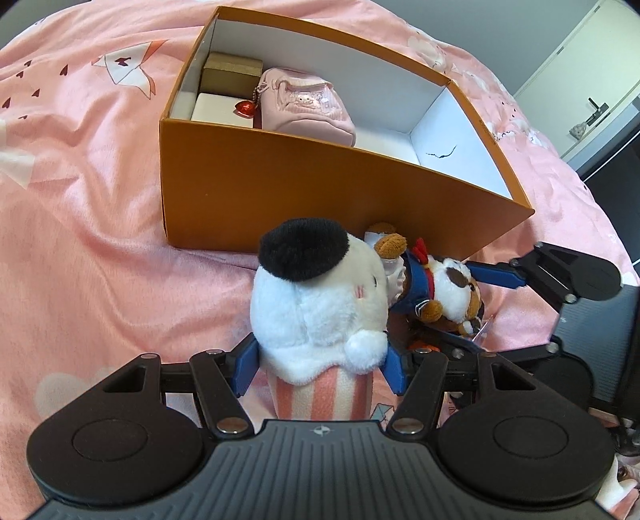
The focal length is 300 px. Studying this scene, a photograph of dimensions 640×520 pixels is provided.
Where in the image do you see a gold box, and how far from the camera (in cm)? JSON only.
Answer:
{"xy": [232, 72], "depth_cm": 23.6}

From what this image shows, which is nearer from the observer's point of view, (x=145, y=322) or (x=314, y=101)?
(x=145, y=322)

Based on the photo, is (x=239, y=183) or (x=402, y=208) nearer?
(x=239, y=183)

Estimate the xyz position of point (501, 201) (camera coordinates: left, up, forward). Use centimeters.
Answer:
(-14.4, 5.3, 20.3)

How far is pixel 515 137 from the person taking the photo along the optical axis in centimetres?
63.7

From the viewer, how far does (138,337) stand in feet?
0.516

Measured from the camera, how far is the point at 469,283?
0.700ft

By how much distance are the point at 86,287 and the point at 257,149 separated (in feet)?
0.444

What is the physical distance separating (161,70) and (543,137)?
1.261m

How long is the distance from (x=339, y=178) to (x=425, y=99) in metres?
0.276

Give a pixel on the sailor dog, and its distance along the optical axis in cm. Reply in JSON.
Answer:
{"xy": [452, 296], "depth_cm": 19.9}

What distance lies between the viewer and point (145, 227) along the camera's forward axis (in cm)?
19.5

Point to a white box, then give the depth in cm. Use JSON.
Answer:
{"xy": [216, 108], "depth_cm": 24.3}

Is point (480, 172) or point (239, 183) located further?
point (480, 172)

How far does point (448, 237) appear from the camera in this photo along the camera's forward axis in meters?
0.249

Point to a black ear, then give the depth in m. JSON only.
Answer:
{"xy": [304, 249], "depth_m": 0.111}

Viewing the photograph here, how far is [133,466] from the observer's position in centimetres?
4.1

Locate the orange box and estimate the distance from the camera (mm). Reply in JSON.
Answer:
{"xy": [280, 192], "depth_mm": 170}

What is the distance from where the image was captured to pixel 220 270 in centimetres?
20.3

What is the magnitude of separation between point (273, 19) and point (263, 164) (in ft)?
0.698

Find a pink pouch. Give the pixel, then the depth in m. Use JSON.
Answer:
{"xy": [304, 104], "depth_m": 0.257}

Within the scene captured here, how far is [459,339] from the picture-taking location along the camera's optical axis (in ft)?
0.614

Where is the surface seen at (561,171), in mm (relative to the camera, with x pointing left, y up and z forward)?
(-474, 192, 424)
